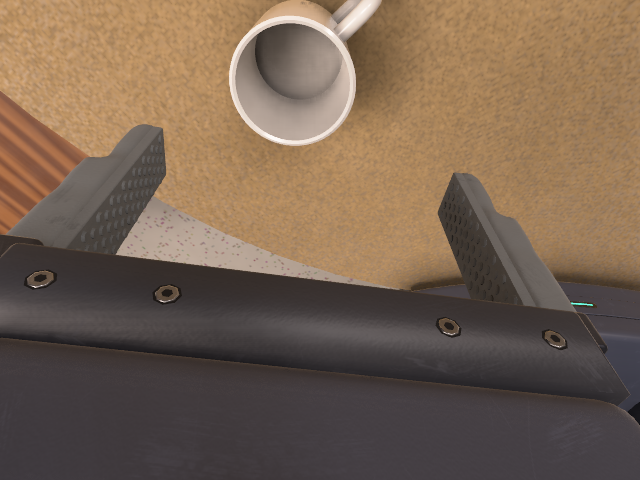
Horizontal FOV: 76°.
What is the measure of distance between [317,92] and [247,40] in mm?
110

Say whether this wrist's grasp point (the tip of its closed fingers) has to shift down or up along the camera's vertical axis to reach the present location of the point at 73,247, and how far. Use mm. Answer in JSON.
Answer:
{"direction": "down", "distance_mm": 28}

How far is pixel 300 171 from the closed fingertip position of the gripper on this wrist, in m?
0.251

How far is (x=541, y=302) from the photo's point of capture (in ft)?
0.341

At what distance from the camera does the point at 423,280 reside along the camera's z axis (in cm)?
49.8

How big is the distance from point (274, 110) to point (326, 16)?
0.078 m

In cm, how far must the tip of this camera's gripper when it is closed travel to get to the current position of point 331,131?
13.8

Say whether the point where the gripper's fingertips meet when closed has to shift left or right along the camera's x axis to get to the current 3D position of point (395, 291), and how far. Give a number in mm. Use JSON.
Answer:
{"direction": "right", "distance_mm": 19}

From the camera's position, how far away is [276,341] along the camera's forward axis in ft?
0.217

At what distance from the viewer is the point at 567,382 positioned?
2.72 inches

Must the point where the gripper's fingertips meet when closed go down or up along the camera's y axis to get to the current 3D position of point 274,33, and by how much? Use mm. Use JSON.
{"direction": "up", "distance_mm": 139}

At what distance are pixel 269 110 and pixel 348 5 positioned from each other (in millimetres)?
94

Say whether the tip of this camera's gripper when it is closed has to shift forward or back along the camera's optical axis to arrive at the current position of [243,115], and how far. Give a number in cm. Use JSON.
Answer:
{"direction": "forward", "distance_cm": 12.1}

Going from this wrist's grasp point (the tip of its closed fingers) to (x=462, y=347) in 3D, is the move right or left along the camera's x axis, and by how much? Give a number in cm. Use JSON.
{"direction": "right", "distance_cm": 2.9}

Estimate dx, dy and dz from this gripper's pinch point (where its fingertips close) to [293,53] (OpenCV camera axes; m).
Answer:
(-0.018, -0.127, 0.175)

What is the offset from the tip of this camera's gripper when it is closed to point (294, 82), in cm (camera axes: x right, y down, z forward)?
(-1.8, -10.8, 18.9)

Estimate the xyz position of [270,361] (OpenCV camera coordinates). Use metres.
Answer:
(-0.008, 0.019, 0.064)

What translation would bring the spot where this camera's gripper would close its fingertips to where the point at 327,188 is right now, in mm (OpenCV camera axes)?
(12, -26, 259)

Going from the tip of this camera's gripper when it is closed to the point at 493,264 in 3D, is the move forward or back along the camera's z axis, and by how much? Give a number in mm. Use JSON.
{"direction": "back", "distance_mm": 41}

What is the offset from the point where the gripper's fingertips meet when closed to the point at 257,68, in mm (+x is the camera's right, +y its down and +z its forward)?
(-48, -117, 180)
